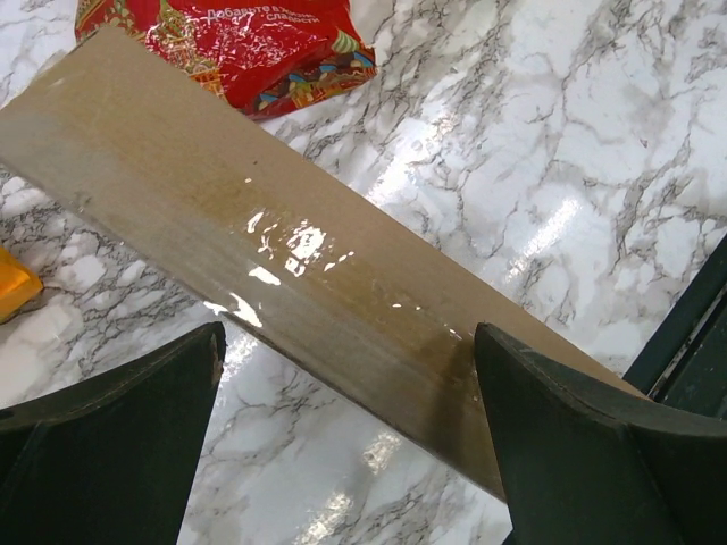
<question>I'm wondering how far the spot at (393, 344) is from the spot at (249, 158). [m]</question>
<answer>They're about 0.079 meters apart.</answer>
<question>I'm wondering how far the spot at (394, 240) is from the spot at (367, 426). [m]</question>
<answer>They're about 0.212 meters apart.</answer>
<question>I'm wondering how far the spot at (662, 209) is from the spot at (596, 151). [m]</question>
<answer>They're about 0.078 meters apart.</answer>
<question>checking depth order, the spot at (367, 426) or the spot at (394, 240) nearer the camera?</question>
<answer>Looks like the spot at (394, 240).</answer>
<question>I'm checking: the spot at (596, 151) further than 0.2 meters from the camera?</question>
<answer>Yes.</answer>
<question>Camera-wise, the spot at (662, 209) or the spot at (393, 344), which is closer?</question>
<answer>The spot at (393, 344), I think.</answer>
<question>How far is the spot at (249, 158) from where the picture was taken? [m]</question>
<answer>Close to 0.151 meters.</answer>
<question>Is the spot at (615, 338) more distant from the camera than 0.2 meters?</question>
<answer>Yes.</answer>
